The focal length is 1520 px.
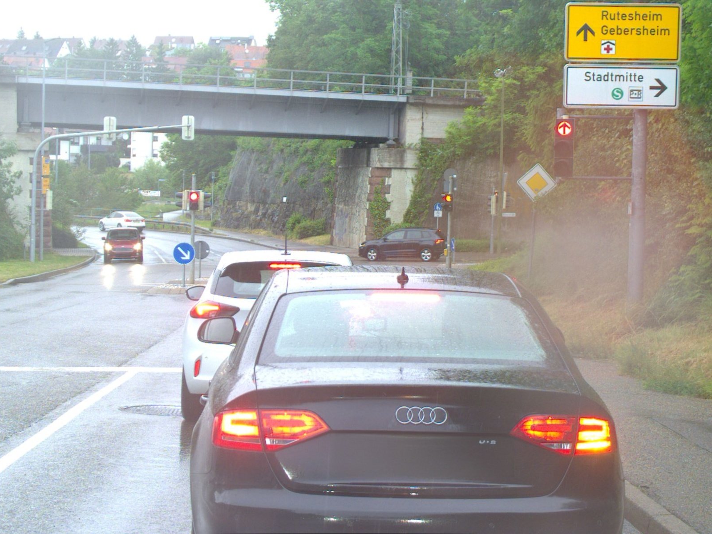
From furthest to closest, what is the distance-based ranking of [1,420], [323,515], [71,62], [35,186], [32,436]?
[71,62]
[35,186]
[1,420]
[32,436]
[323,515]

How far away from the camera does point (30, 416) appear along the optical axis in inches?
506

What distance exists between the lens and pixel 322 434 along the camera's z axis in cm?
557

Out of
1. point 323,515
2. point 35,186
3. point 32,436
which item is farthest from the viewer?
point 35,186

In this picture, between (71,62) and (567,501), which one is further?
(71,62)

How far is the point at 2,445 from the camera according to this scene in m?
11.1

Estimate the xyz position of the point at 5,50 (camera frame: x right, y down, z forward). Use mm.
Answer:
(-17382, -10688, 75312)

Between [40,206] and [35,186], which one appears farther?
[40,206]

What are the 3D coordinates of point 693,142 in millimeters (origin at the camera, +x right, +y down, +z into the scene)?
(5179, -1906, 23484)

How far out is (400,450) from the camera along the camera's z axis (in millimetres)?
5562

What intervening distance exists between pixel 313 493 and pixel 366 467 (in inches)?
8.9

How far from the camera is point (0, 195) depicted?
66.7m

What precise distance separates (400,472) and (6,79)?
72.8 m

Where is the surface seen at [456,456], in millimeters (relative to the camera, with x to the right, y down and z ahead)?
(364, 682, 5544)

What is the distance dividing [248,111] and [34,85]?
11029 mm

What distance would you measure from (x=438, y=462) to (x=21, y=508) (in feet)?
12.1

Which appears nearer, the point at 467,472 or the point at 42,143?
the point at 467,472

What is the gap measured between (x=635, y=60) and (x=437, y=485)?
53.9ft

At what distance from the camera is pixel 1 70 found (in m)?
75.4

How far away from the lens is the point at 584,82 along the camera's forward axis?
69.5ft

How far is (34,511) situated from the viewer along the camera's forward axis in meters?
8.45

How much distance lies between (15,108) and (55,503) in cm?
6953

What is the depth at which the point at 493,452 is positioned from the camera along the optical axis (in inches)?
218
